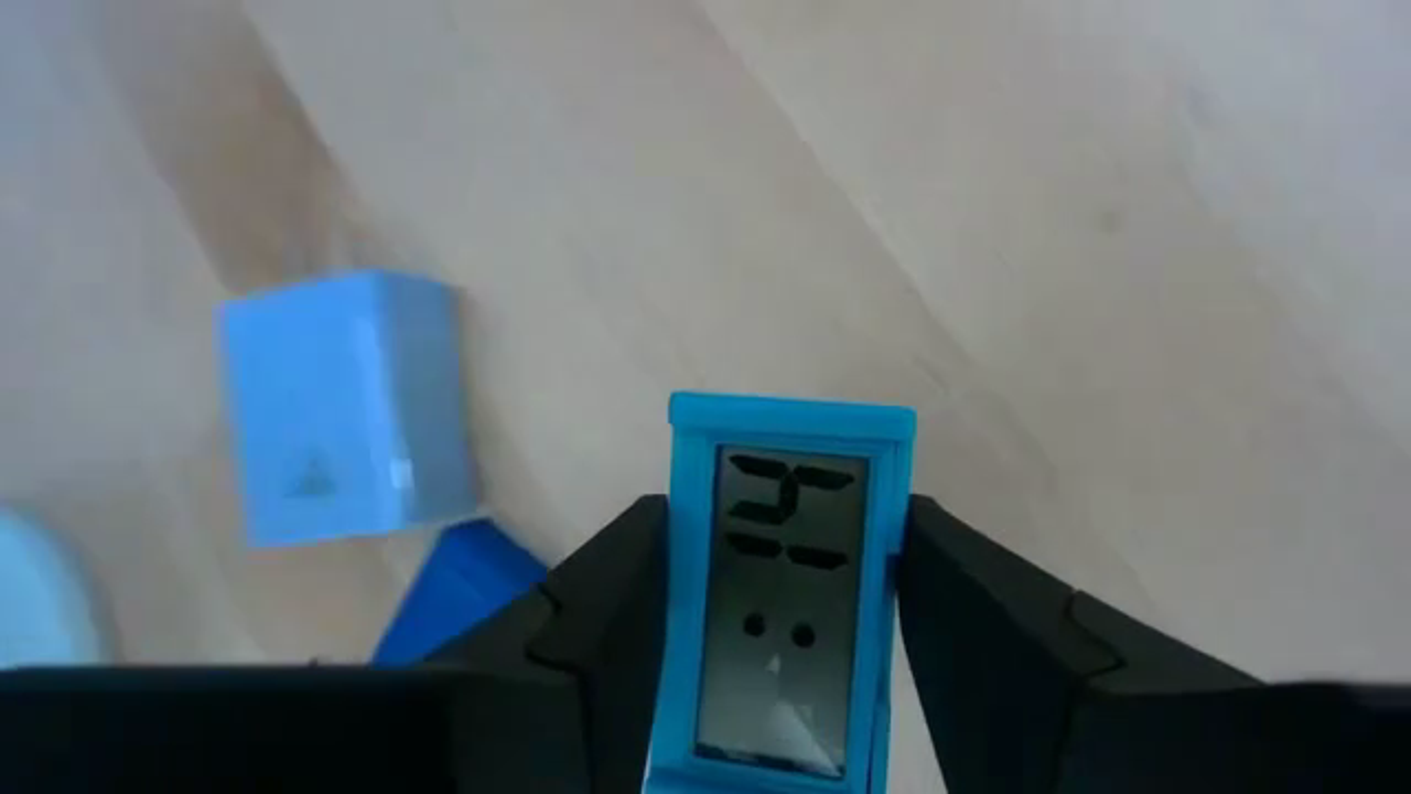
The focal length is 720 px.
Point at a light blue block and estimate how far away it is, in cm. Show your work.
Position in the image: (342, 431)
Opposite edges: (331, 277), (362, 533)
Apparent span = sqrt((362 - 331)^2 + (533 - 277)^2) = 258 px
Actual span: about 5.4 cm
Distance from the camera = focal length * actual span / apparent span = 720 * 5.4 / 258 = 15.1 cm
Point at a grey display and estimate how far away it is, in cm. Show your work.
Position in the image: (792, 596)
Opposite edges: (707, 605), (856, 617)
Apparent span = sqrt((856 - 707)^2 + (617 - 605)^2) = 149 px
Actual span: about 2.1 cm
Distance from the camera = focal length * actual span / apparent span = 720 * 2.1 / 149 = 10.1 cm
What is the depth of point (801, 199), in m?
0.148
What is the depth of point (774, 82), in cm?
14.9
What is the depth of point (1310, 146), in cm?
12.2
